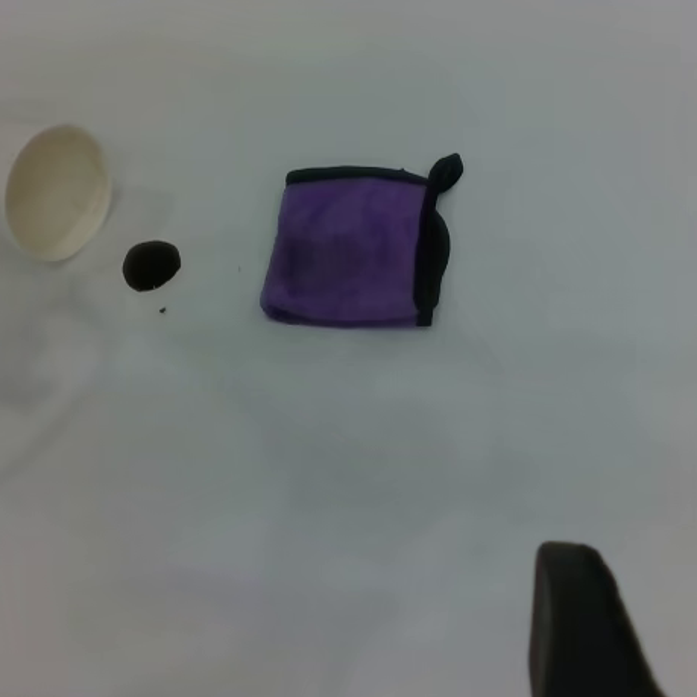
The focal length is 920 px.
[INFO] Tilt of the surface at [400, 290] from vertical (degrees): 85
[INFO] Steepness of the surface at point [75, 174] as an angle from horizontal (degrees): 80
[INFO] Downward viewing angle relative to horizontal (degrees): 57
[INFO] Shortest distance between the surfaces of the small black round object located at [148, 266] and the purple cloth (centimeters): 6.2
